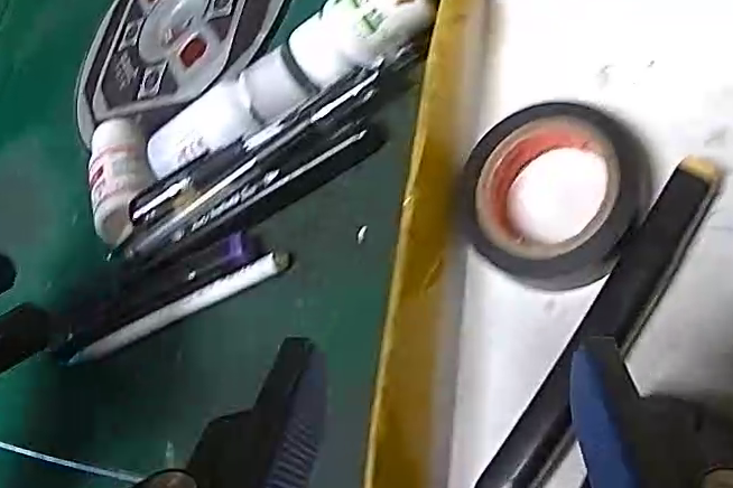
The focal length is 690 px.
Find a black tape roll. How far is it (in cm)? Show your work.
Pixel: (537, 130)
Endpoints: (505, 271), (598, 110)
Span in pixels = sqrt((598 - 505)^2 + (271 - 110)^2) = 186 px
Actual span ≈ 5.9 cm
Distance from the camera = focal length * actual span / span in pixels = 690 * 5.9 / 186 = 21.9 cm
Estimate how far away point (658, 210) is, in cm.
19.7
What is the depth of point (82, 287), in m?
0.330
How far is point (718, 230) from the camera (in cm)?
19.7
